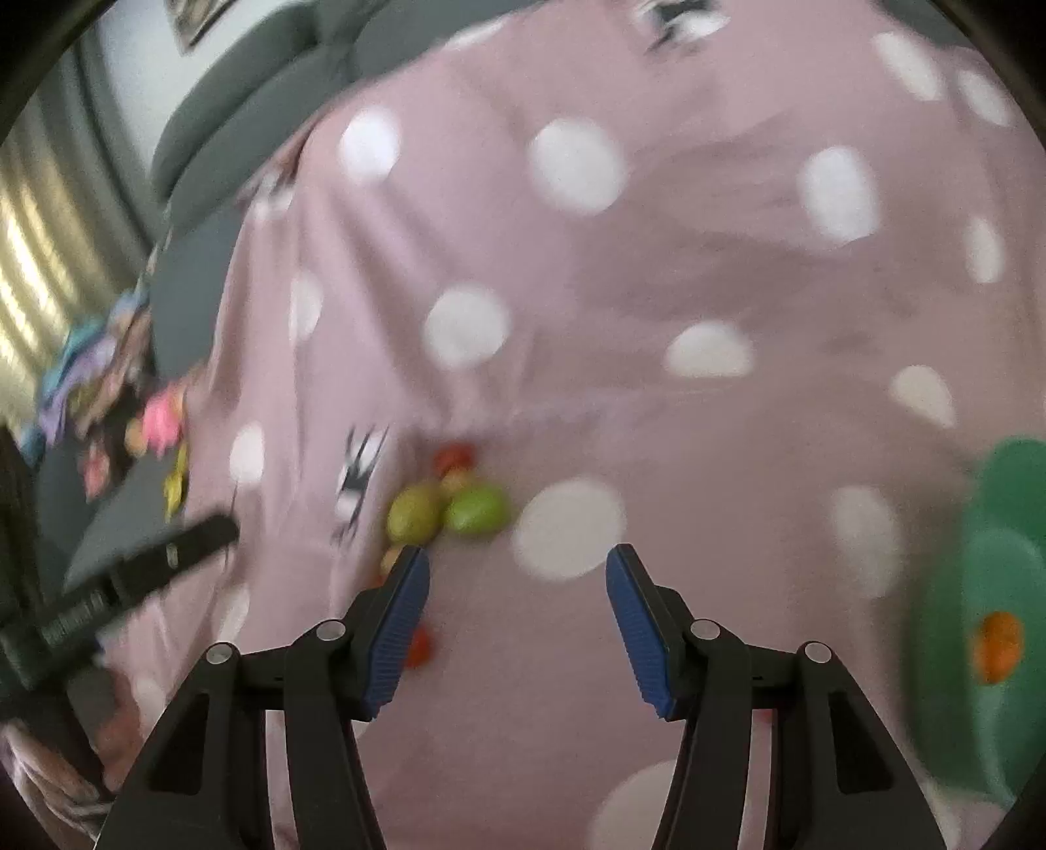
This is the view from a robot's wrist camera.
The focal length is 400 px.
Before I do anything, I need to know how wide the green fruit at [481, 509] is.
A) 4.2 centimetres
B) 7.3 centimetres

A) 4.2 centimetres

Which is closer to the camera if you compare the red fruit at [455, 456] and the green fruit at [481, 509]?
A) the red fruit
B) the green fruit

B) the green fruit

